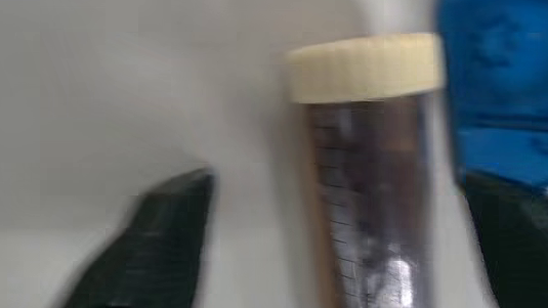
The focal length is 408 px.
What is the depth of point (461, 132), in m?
0.117
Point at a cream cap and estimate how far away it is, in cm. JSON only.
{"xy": [366, 68], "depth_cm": 8.5}
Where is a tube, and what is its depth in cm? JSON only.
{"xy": [374, 237], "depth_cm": 9.5}
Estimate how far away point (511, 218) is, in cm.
7.7
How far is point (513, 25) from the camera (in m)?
0.106
